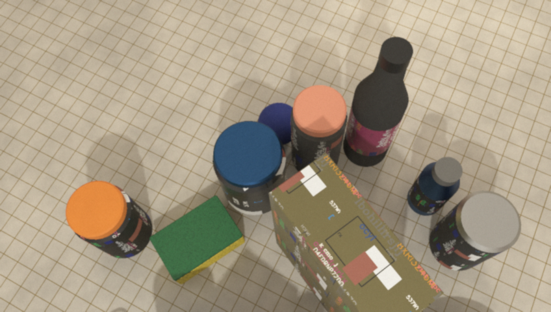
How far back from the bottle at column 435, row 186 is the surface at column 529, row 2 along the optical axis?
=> 19.5 centimeters behind.
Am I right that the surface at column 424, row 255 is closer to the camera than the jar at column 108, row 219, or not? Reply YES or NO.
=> NO
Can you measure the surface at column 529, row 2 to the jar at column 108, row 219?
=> Around 67.4 centimeters, point to point.
